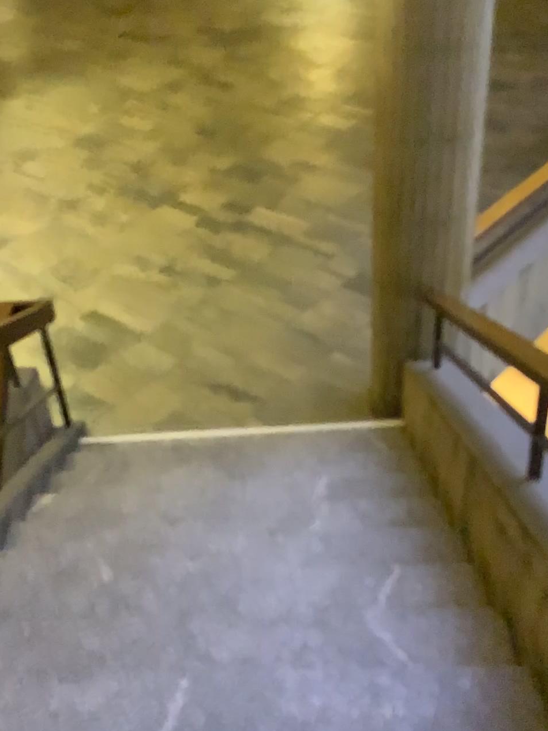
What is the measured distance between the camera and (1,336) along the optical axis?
12.4 ft

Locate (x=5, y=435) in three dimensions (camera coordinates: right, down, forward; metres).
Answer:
(-1.41, 0.37, 4.73)

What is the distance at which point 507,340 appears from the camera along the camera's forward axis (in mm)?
3067

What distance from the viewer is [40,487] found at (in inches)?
174

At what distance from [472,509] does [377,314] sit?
1832 mm

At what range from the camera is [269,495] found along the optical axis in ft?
13.8

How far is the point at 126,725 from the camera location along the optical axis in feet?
8.00

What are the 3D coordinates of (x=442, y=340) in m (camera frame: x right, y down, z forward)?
(0.83, -0.12, 4.56)

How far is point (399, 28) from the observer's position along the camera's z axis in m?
4.13

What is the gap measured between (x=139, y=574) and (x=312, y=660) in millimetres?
939

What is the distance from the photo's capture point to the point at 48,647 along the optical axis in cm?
288

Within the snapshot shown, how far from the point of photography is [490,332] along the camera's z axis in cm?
318

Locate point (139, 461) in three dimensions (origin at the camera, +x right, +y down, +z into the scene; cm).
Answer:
(-72, 52, 487)

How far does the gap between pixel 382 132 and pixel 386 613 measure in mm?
2456

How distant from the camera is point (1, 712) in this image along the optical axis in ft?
8.25
